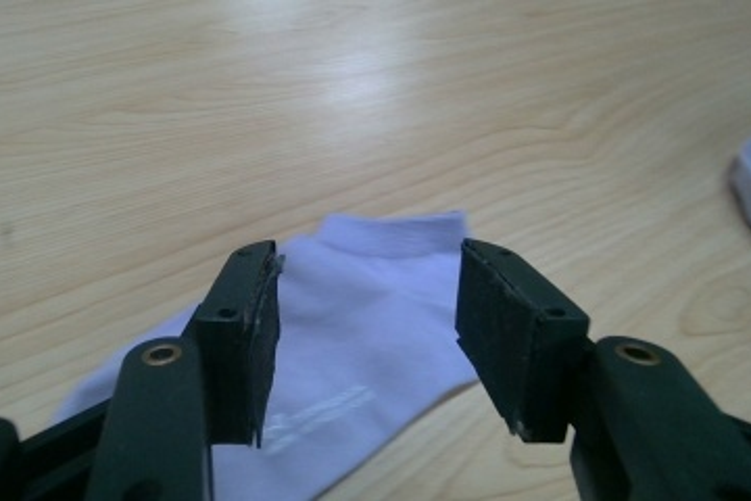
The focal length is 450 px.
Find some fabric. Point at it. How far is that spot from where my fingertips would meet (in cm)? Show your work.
Where the fingertips would meet: at (361, 258), depth ≈ 11.2 cm
Fabric: at (372, 362), depth ≈ 16.7 cm
Forward = object depth - fingertip depth = 16.7 - 11.2 = 5.5 cm
Right of the fingertips ≈ 0.9 cm
Down from the fingertips ≈ 3.9 cm
Total distance = sqrt(forward^2 + right^2 + down^2) = sqrt(5.5^2 + 0.9^2 + 3.9^2) = 6.8 cm
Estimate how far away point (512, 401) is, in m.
0.078
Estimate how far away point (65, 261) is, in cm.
19.0
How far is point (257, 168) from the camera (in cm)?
22.7
